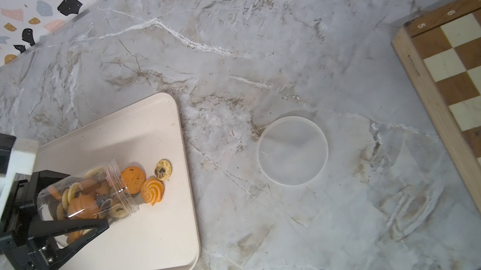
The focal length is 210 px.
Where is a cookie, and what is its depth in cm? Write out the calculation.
Position in the image: (152, 190)
Edges: (141, 186), (163, 195)
Size in the image = √((163 − 141)² + (195 − 186)²) = 24 px
Actual size ≈ 3.5 cm
Depth = focal length × actual size / size in the image = 210 × 3.5 / 24 = 30.6 cm
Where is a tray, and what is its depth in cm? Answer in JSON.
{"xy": [130, 134], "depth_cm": 36.8}
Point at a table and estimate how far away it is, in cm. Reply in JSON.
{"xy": [274, 61], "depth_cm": 29.8}
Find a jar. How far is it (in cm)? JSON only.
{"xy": [113, 176], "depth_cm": 28.1}
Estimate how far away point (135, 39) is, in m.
0.40
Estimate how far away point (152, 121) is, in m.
0.35
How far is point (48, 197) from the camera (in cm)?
25.0
